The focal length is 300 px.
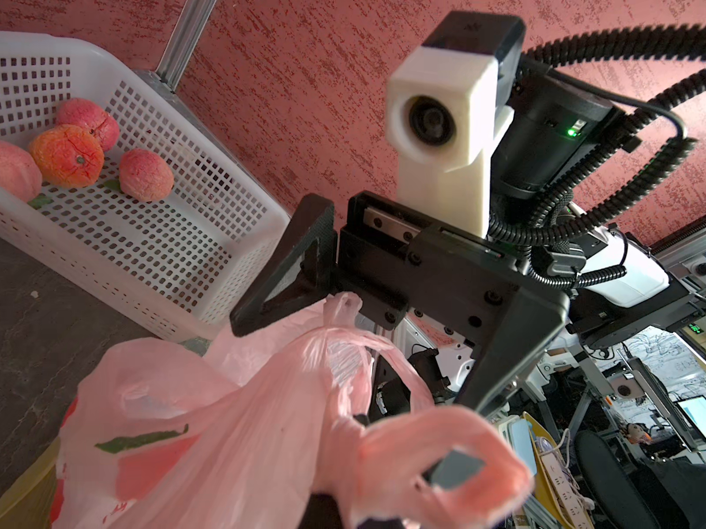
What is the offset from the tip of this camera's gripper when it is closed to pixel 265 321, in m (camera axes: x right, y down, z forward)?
(-0.042, -0.024, 0.051)

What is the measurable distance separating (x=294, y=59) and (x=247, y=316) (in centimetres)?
66.0

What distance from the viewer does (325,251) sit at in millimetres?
173

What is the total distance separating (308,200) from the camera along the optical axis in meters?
0.168

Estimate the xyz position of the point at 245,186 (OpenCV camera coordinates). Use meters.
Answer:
(-0.171, -0.116, 0.469)

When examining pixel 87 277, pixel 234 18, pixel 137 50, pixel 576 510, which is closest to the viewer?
pixel 87 277

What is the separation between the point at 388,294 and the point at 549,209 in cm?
11.5

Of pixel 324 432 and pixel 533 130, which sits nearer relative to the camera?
pixel 324 432

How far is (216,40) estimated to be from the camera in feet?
2.103

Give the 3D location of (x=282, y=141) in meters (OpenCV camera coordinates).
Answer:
(-0.170, -0.276, 0.710)

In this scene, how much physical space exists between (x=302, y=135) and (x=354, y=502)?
72.3 centimetres

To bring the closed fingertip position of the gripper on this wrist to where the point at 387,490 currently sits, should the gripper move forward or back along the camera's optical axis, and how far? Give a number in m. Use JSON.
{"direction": "back", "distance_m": 0.030}

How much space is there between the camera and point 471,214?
5.64 inches

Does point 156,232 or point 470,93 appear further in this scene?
point 156,232

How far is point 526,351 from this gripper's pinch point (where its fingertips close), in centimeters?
7.1

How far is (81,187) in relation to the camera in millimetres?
359

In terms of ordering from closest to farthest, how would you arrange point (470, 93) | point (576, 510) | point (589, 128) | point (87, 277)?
point (470, 93) → point (589, 128) → point (87, 277) → point (576, 510)

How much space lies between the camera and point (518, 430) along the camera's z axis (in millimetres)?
800

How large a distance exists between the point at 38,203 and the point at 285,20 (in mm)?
532

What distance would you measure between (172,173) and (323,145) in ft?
1.129

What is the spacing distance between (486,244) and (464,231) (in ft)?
0.041

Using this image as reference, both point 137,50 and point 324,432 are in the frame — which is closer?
point 324,432

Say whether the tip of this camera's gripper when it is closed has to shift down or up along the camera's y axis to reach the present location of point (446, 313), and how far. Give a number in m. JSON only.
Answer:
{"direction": "up", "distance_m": 0.026}

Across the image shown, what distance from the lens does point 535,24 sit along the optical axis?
53.1 cm

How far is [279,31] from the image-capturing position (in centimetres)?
61.2

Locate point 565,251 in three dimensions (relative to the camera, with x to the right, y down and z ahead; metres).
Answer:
(0.162, -0.009, 0.228)

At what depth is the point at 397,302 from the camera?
0.172 metres
